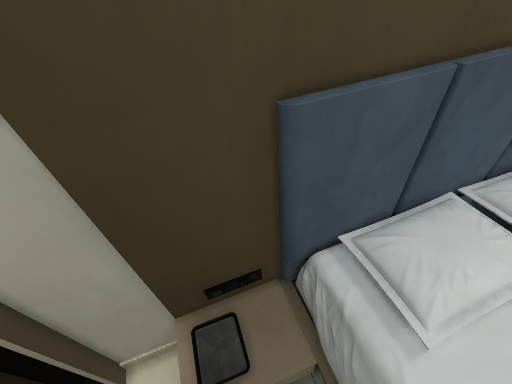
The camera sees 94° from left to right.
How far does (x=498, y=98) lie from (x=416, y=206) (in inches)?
19.51

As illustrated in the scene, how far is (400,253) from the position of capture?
0.839 metres

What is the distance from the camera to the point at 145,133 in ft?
1.743

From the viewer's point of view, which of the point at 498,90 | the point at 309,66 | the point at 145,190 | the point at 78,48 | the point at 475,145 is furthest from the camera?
the point at 475,145

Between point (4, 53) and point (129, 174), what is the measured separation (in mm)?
283

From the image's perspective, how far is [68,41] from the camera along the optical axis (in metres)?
0.396

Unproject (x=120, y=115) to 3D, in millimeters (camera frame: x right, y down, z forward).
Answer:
(-279, -158, 492)

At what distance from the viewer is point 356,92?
0.600m

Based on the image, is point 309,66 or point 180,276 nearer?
point 309,66

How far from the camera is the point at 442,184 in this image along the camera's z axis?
1.067 metres

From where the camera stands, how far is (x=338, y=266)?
3.145ft

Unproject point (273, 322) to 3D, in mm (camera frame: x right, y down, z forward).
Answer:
(76, 569, 1041)

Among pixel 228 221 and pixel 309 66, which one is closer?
pixel 309 66

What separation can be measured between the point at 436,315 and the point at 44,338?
4.158 ft

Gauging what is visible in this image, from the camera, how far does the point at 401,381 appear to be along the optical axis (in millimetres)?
686

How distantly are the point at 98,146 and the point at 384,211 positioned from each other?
3.464 feet

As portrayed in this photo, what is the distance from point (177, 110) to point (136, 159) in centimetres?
15.4

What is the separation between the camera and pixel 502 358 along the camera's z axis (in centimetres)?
70.3

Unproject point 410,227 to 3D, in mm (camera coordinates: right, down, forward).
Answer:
(588, 135, 908)

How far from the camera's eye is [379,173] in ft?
2.790

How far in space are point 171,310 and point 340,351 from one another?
2.274 ft

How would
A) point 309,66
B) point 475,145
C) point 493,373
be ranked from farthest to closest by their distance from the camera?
point 475,145, point 493,373, point 309,66

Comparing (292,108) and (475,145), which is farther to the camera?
(475,145)
